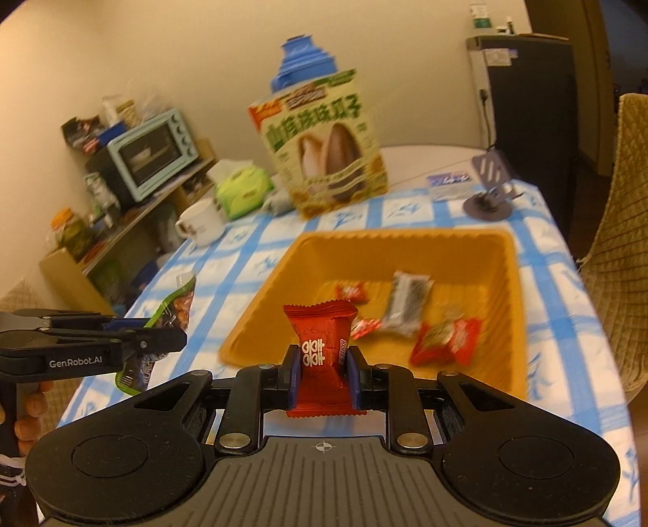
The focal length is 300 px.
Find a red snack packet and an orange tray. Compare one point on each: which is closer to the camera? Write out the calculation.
Red snack packet: at (322, 326), depth ≈ 13.9 cm
Orange tray: at (471, 266), depth ≈ 32.3 cm
Compare the depths: 13.9 < 32.3
Closer: red snack packet
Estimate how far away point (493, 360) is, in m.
0.237
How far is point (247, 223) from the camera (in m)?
0.676
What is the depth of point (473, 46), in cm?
65.2
